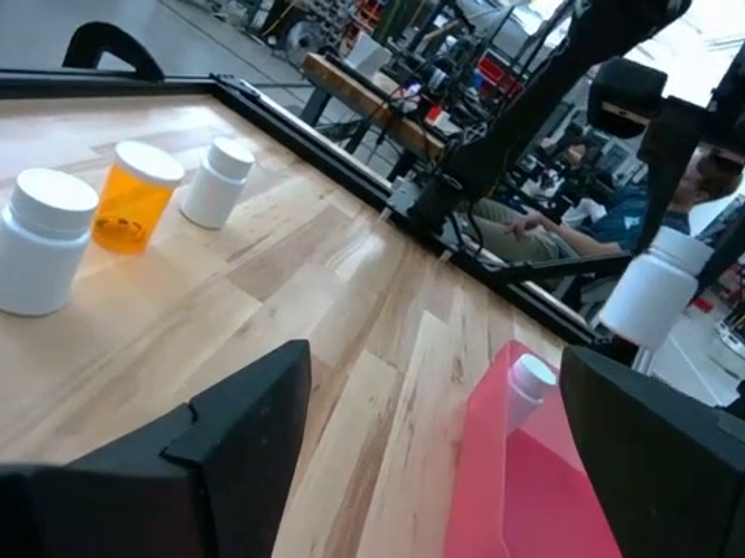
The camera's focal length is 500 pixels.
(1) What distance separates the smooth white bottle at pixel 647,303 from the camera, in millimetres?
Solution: Roughly 302 millimetres.
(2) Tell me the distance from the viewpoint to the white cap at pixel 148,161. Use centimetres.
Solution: Somewhere near 33.1 centimetres.
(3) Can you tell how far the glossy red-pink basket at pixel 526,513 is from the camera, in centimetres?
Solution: Depth: 37.7 centimetres.
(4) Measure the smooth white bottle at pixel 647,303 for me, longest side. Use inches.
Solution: close to 2.8 inches
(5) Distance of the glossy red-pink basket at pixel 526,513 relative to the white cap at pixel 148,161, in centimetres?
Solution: roughly 36.9 centimetres
